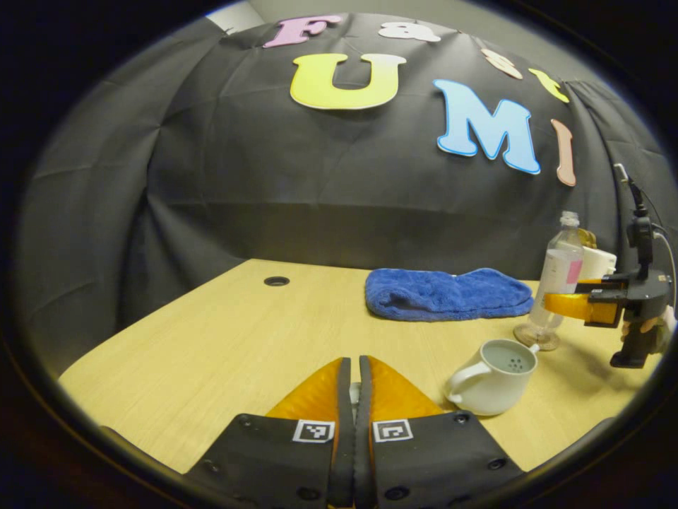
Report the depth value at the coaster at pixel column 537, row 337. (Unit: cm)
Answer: 24.0
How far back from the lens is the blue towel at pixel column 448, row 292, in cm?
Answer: 39.5
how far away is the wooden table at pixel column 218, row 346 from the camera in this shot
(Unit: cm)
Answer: 25.1
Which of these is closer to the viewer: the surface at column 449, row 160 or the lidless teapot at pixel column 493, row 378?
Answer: lidless teapot at pixel column 493, row 378
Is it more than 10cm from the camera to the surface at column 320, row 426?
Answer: No.
